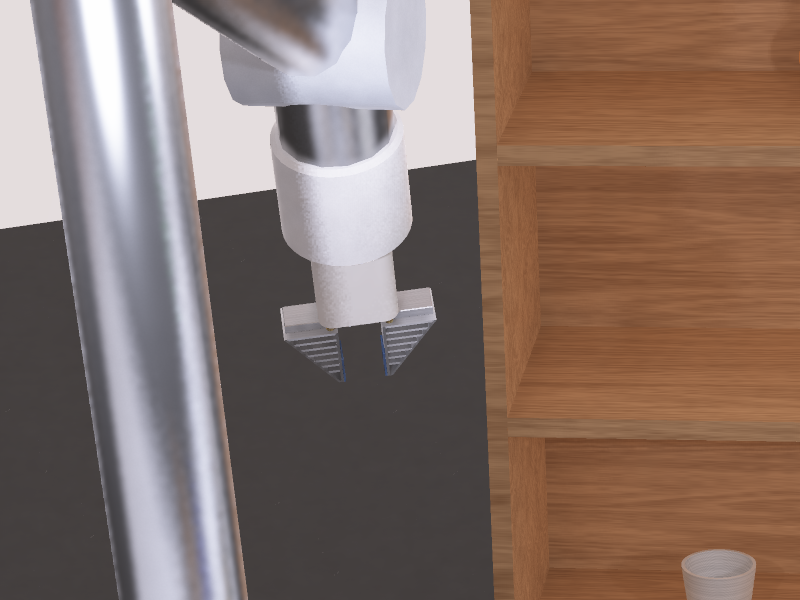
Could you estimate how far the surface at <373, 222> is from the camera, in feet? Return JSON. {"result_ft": 6.0}
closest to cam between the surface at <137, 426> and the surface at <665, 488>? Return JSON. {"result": "surface at <137, 426>"}
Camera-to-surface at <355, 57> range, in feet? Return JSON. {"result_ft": 5.7}
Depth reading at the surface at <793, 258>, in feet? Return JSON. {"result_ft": 9.9}
